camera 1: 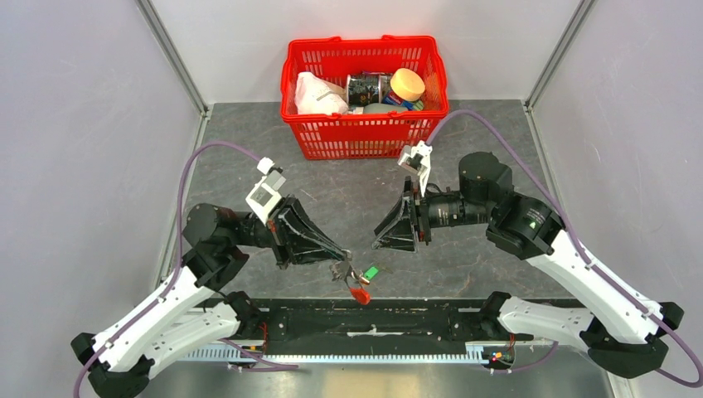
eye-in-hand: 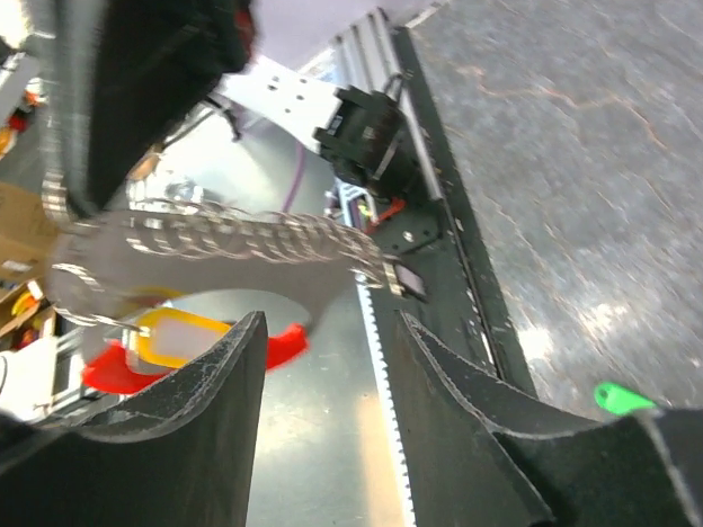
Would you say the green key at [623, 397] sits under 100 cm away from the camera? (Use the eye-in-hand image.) Yes.
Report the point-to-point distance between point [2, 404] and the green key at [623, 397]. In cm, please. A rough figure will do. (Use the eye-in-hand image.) 92 cm.
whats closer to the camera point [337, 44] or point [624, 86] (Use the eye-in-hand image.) Point [624, 86].
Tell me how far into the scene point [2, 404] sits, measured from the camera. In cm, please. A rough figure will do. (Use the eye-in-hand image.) 80 cm.
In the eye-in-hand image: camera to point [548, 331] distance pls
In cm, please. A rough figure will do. 46 cm.
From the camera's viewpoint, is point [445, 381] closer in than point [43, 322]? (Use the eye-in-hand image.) Yes.
